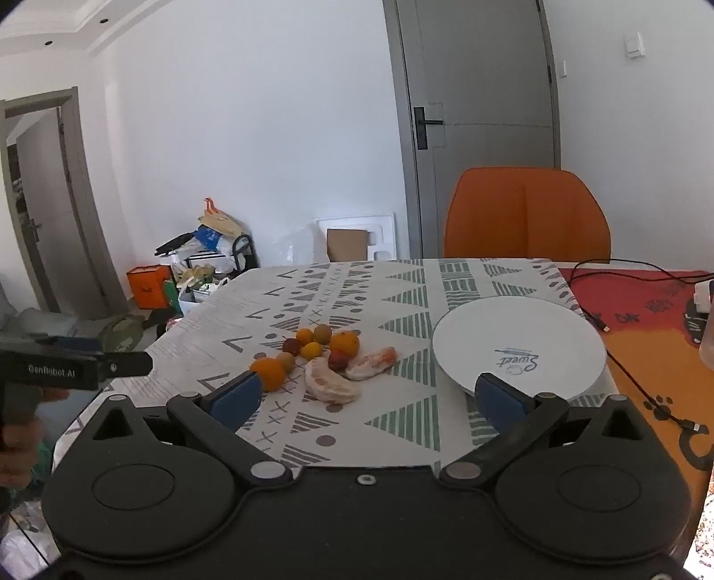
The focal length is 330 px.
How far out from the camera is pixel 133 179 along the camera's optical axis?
1.99 metres

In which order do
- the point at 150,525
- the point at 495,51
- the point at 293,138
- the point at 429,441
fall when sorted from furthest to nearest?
the point at 293,138, the point at 495,51, the point at 429,441, the point at 150,525

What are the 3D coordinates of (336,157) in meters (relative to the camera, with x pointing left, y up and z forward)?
(0.172, 0.772, 1.749)

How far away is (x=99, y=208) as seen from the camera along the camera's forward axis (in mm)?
2009

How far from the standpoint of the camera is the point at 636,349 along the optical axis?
1.110ft

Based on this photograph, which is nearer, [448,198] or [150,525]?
[150,525]

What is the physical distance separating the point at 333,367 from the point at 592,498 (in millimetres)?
385

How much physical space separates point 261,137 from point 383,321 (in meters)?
1.71

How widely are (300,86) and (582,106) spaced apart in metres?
1.45

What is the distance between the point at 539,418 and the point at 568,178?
0.92 meters

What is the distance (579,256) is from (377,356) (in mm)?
684

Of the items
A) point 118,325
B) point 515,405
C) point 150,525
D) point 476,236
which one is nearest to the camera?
point 150,525

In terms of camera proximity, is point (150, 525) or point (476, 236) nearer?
point (150, 525)

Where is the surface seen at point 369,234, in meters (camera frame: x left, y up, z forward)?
(-0.010, 0.354, 1.906)

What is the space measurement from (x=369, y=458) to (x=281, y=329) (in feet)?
0.96

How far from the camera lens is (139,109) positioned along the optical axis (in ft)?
5.63

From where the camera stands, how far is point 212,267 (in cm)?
202.1

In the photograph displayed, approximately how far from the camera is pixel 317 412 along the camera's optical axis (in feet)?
1.19

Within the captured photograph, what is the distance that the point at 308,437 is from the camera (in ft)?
1.08

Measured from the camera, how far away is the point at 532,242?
0.84 meters

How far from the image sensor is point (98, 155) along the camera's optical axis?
1.86 m

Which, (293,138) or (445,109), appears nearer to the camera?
(445,109)

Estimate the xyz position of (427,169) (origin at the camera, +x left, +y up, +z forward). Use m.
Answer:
(-0.323, 0.679, 1.694)
